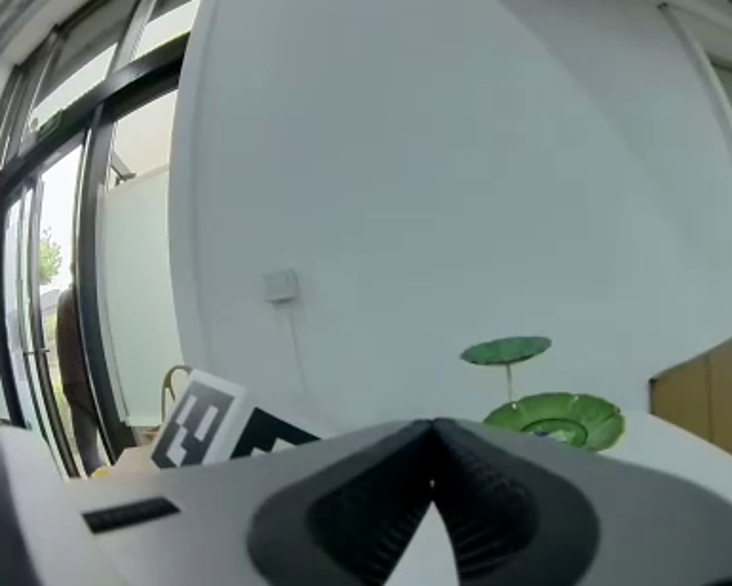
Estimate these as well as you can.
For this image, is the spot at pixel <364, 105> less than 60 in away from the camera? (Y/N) Y
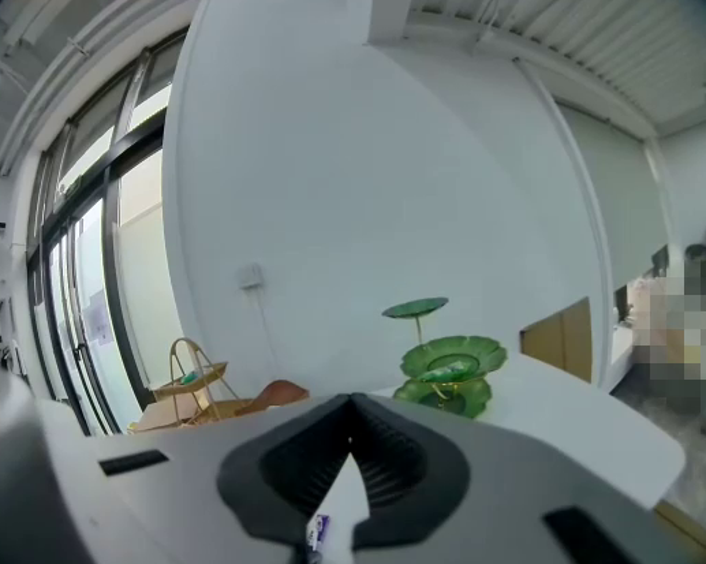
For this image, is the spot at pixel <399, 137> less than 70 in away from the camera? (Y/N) Y
